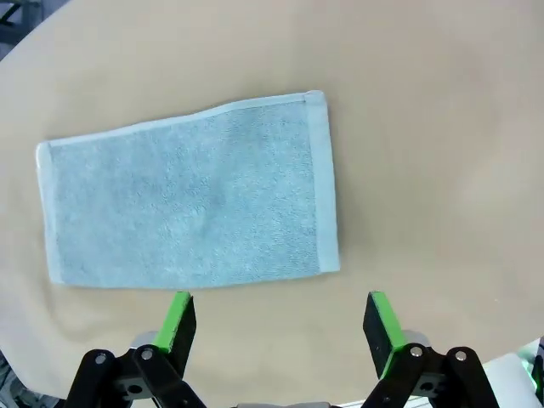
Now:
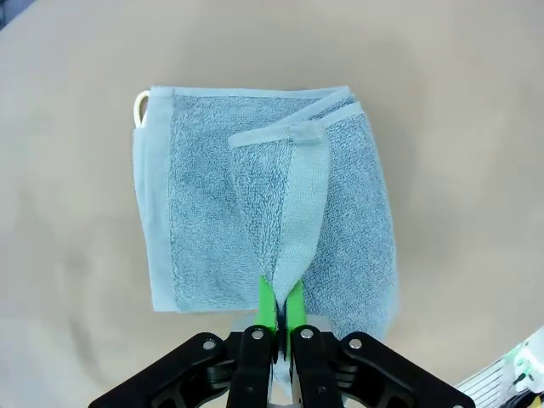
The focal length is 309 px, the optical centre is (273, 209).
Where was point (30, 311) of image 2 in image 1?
[17, 265]
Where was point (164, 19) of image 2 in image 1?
[90, 71]
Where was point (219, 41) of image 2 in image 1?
[121, 90]
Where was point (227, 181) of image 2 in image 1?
[119, 196]
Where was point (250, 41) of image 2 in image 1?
[140, 90]
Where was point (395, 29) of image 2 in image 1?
[258, 70]
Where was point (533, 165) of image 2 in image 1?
[427, 209]
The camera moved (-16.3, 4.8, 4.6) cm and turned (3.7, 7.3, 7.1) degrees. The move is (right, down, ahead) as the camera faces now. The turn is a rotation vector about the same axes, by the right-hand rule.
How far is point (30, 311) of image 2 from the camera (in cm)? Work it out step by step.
In image 1: (17, 265)
Lens distortion: too large to triangulate
Estimated depth ≈ 26.0 cm
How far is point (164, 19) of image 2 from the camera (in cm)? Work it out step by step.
In image 1: (90, 71)
Lens distortion: too large to triangulate
Estimated depth ≈ 20.9 cm
